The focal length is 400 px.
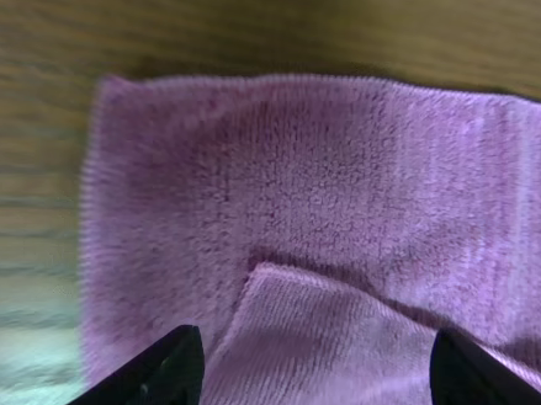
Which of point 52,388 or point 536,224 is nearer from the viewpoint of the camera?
point 52,388

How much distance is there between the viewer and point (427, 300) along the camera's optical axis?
0.579ft

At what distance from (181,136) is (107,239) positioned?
0.043 meters

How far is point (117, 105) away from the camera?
0.454 ft

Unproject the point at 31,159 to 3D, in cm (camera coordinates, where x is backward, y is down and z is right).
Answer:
(-13.3, -1.3, -7.4)

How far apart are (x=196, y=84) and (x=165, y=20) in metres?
0.023

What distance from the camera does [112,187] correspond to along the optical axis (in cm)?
14.0

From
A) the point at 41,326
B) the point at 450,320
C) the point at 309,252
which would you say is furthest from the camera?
the point at 450,320

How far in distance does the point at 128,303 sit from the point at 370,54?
0.132 metres

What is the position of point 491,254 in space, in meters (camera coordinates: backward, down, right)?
(-0.185, 0.025, 0.108)

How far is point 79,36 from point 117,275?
79mm

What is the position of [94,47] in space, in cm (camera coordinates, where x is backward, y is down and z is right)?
(-13.5, -5.0, -5.6)

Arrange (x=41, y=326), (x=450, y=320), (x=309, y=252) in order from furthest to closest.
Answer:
(x=450, y=320) → (x=309, y=252) → (x=41, y=326)

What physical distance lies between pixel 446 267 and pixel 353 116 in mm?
84

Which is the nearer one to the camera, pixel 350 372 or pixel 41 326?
pixel 41 326

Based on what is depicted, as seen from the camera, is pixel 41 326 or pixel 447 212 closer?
pixel 41 326

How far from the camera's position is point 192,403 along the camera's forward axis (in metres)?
0.094

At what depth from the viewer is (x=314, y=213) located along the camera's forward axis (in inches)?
6.29

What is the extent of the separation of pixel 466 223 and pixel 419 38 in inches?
3.42

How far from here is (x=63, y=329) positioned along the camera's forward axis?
0.455ft

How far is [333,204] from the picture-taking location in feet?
0.531

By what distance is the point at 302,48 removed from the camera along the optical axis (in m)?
0.154

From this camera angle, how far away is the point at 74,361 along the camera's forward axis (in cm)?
14.0
